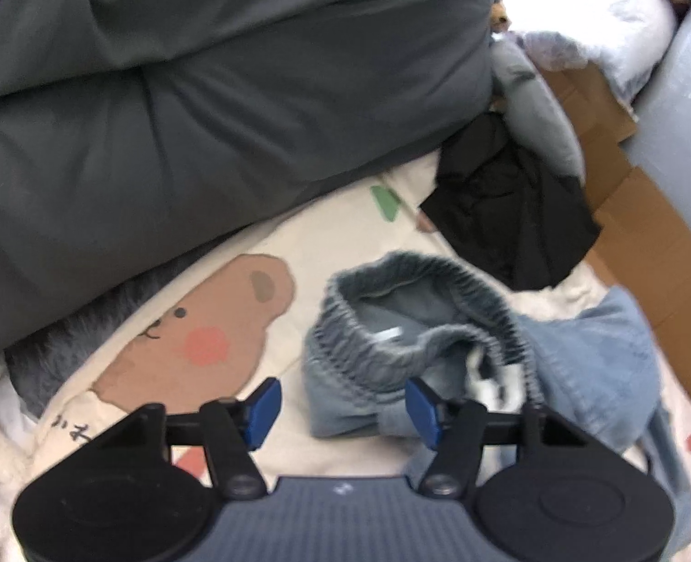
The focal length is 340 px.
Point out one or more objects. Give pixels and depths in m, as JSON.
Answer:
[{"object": "dark grey duvet", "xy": [209, 119], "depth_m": 0.208}]

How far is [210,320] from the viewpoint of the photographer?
264mm

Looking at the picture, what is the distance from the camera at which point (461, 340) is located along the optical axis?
0.233 m

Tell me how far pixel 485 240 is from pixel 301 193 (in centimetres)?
21.9

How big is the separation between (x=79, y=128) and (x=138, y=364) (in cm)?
18.0

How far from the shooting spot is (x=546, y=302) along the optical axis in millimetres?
392

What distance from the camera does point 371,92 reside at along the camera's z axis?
292mm

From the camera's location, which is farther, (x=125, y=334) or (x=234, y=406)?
(x=125, y=334)

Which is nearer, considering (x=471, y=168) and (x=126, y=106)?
(x=126, y=106)

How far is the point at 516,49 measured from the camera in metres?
0.379

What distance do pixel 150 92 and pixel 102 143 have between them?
4.5 centimetres

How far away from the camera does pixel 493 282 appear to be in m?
0.371

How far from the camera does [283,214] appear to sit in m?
0.344

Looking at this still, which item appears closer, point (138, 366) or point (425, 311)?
point (138, 366)

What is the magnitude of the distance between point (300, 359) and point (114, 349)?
0.157 m

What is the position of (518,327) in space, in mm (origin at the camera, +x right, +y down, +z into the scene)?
(129, 33, 230)

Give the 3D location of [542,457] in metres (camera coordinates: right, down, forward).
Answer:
(0.045, 0.039, 0.059)

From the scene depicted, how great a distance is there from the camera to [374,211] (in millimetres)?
383
